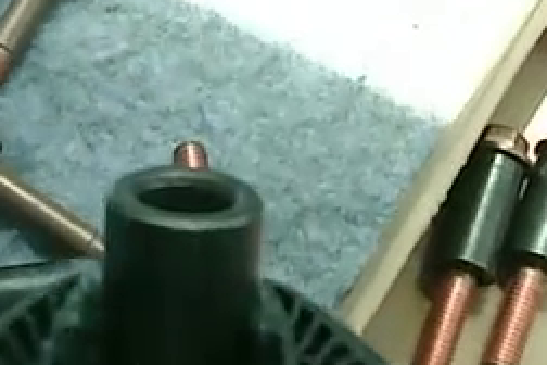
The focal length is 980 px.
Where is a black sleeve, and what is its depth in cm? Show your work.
Location: (183, 229)
Endpoints: (104, 318), (254, 320)
Size in pixels = sqrt((254 - 104)**2 + (320 - 318)**2) = 150 px
Physical size ~ 1.8 cm
Depth = focal length * physical size / size in pixels = 980 * 1.8 / 150 = 11.8 cm
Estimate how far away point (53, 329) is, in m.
0.111
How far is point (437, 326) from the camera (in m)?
0.260
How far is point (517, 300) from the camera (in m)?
0.265
